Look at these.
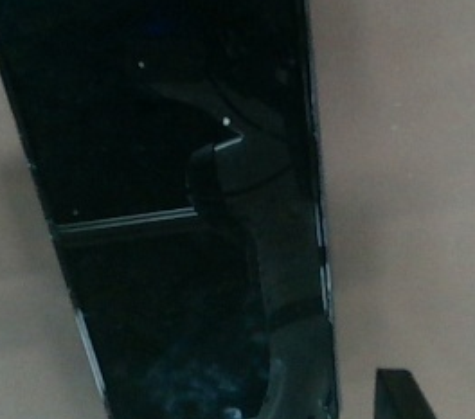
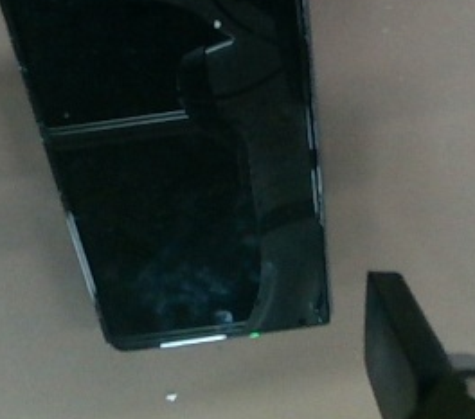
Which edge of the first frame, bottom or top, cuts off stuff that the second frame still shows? bottom
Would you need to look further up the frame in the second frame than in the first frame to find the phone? yes
